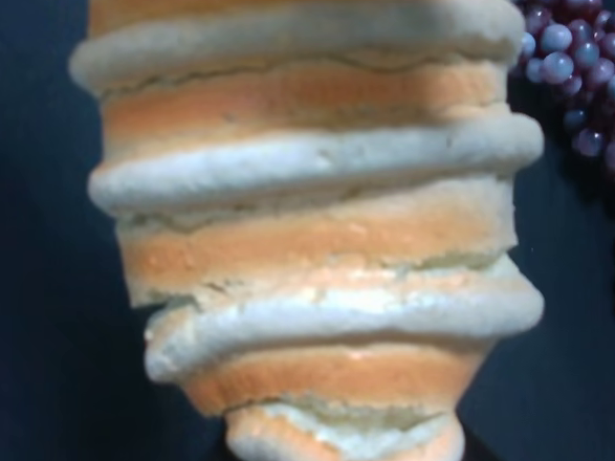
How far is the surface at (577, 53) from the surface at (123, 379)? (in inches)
Around 14.0 in.
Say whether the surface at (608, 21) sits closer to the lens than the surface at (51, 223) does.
no
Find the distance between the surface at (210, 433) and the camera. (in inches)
Its depth is about 14.5 in.
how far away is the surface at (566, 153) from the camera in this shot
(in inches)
Roughly 17.8 in.
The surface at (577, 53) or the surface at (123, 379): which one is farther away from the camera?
Probably the surface at (577, 53).
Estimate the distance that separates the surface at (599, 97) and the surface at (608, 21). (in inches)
I'd say 2.5 in.
